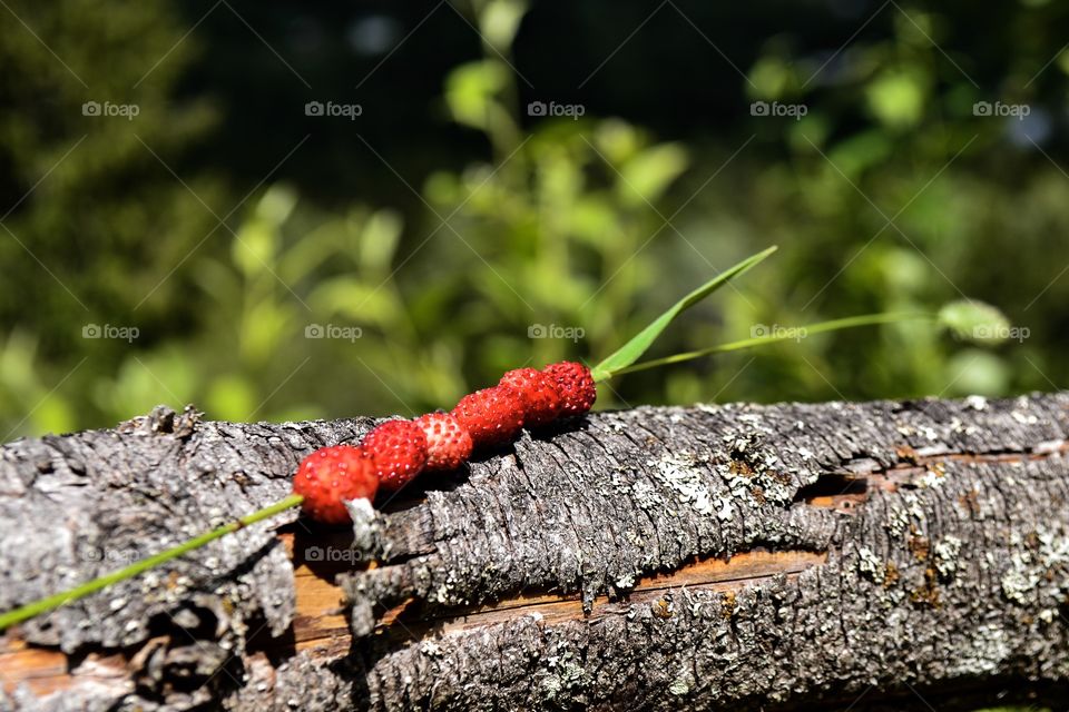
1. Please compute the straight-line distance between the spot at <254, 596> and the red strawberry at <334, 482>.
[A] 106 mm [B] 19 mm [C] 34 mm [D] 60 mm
B
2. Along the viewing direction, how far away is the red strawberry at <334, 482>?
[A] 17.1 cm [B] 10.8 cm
A
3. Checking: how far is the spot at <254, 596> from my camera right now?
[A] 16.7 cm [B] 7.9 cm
A
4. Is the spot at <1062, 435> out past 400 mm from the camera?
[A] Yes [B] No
B
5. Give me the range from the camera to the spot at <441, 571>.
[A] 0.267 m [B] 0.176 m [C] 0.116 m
B
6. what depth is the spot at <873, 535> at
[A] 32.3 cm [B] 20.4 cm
B
